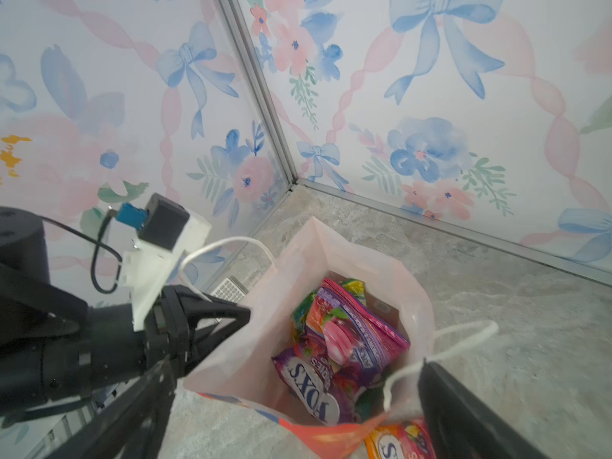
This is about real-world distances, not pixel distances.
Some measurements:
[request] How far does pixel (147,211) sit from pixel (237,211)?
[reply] 21.3 in
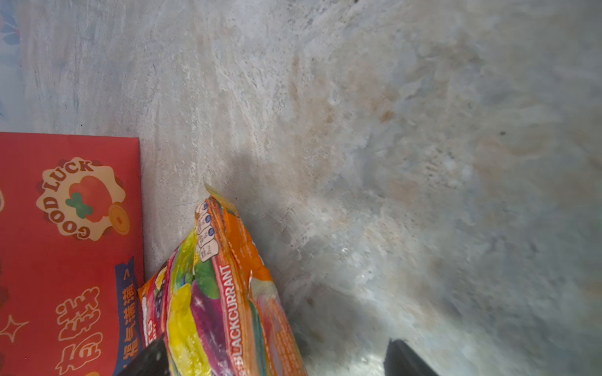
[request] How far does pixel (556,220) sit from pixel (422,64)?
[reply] 2.6 in
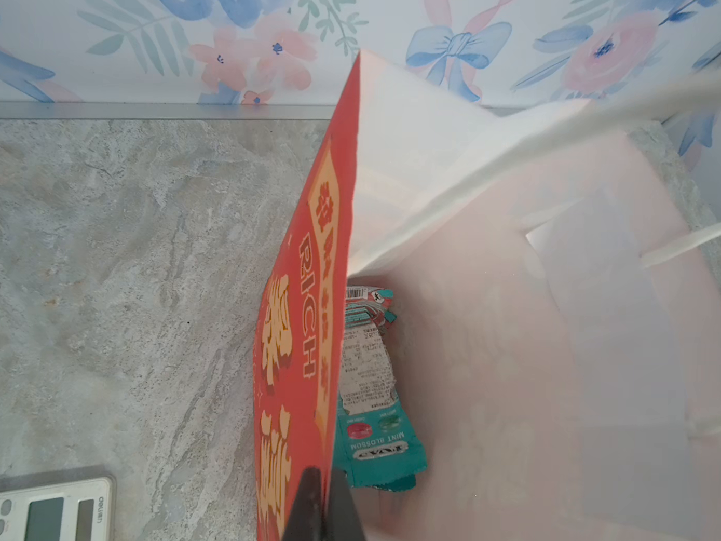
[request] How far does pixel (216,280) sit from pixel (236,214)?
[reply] 3.0 in
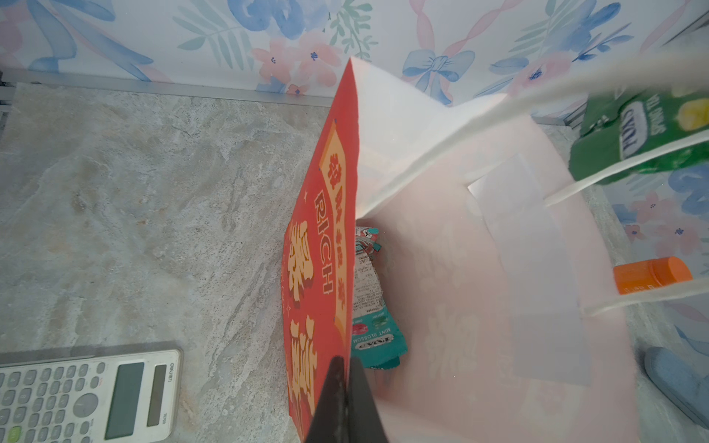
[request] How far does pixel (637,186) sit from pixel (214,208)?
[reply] 36.5 in
